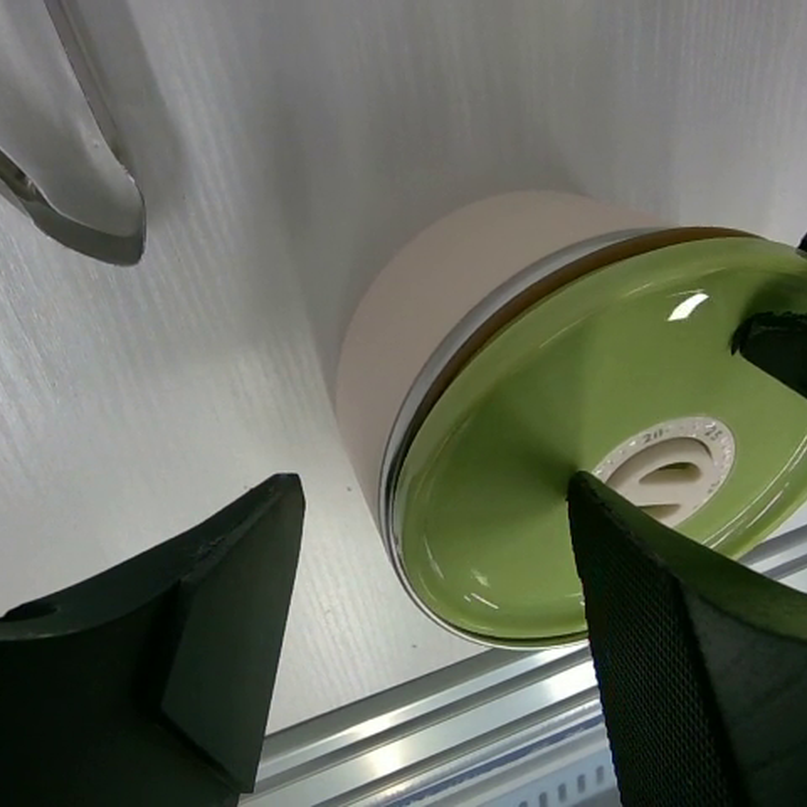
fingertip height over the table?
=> The tips are 5.9 centimeters up.
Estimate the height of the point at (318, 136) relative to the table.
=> It's 0.0 centimeters up.
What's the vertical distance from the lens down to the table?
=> The camera is at 17.5 centimeters.
